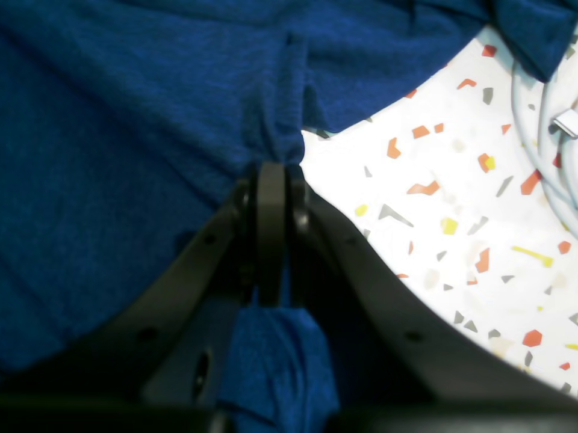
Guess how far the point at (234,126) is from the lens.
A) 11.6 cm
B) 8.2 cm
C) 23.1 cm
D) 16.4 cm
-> D) 16.4 cm
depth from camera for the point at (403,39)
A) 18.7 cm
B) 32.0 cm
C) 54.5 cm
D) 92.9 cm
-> A) 18.7 cm
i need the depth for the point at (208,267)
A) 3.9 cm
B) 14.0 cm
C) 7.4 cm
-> C) 7.4 cm
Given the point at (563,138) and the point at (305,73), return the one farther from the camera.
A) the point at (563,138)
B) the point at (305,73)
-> A) the point at (563,138)
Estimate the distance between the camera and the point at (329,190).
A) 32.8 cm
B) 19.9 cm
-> B) 19.9 cm
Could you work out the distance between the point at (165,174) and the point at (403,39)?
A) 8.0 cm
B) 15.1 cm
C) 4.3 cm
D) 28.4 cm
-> B) 15.1 cm
